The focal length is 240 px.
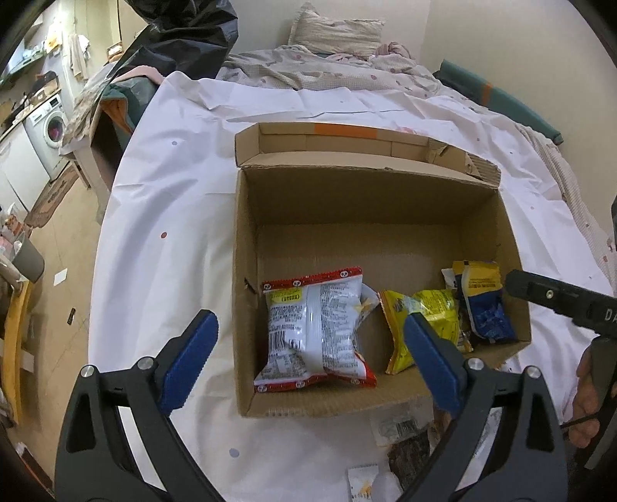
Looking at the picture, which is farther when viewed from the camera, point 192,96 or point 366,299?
point 192,96

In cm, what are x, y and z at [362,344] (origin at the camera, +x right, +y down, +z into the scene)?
(5.4, 10.0, 22.8)

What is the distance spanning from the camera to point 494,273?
0.584ft

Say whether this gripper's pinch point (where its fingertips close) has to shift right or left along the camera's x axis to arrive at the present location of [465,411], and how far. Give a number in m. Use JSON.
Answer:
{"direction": "right", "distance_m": 0.043}

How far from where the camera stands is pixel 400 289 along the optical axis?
0.851 ft

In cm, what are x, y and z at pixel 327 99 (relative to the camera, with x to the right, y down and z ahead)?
(5.3, -46.2, 63.8)

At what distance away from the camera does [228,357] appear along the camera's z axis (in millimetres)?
215

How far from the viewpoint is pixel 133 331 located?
0.711 ft

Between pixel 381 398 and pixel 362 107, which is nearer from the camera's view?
pixel 381 398

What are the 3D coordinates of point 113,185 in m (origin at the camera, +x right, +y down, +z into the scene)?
(-0.307, -0.097, 0.267)

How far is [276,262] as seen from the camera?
0.845 ft

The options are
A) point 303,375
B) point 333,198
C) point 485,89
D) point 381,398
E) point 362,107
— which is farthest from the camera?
point 485,89

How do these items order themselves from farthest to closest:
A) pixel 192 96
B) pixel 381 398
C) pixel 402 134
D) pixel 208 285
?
pixel 192 96 → pixel 402 134 → pixel 208 285 → pixel 381 398

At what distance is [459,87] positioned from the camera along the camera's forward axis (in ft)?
2.993

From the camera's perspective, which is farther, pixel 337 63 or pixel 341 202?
pixel 337 63

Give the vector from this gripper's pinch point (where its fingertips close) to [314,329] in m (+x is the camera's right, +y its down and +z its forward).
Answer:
(0.004, 0.030, 0.051)

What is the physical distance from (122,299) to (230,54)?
123.5cm

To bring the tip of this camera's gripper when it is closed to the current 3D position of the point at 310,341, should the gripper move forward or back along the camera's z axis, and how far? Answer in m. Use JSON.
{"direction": "forward", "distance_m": 0.043}

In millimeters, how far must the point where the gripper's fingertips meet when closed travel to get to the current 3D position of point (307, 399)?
81

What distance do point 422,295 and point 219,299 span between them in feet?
0.730

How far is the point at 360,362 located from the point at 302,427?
0.095 meters

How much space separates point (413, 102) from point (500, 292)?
0.709 metres

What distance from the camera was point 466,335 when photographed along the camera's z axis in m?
0.211

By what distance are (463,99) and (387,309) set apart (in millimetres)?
1112

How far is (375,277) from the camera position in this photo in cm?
26.2

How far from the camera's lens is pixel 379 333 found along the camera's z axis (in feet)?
0.769

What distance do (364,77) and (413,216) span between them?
0.698 meters
